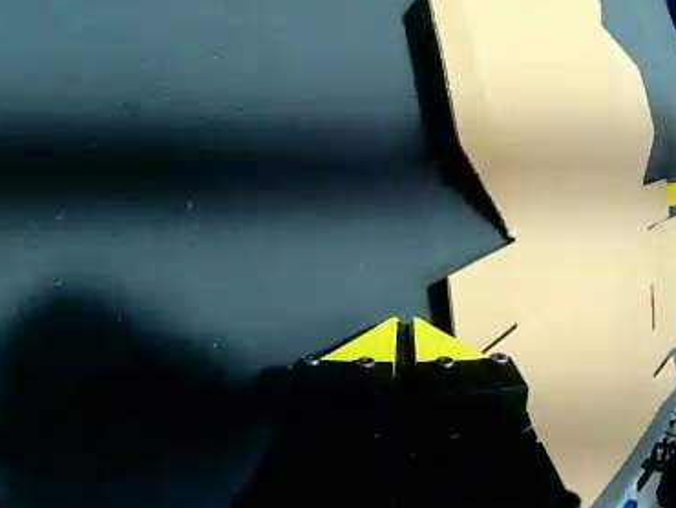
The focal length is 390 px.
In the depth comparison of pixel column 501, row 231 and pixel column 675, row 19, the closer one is pixel column 501, row 231.
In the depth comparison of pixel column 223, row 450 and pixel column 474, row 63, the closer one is pixel column 223, row 450.
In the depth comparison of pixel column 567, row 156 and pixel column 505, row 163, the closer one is pixel column 505, row 163.
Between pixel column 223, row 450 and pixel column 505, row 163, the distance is 5.8 inches.
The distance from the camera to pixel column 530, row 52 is 6.2 inches.
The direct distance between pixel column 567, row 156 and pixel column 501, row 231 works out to 2.7 inches.
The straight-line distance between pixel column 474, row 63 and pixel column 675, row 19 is 178.7 inches.
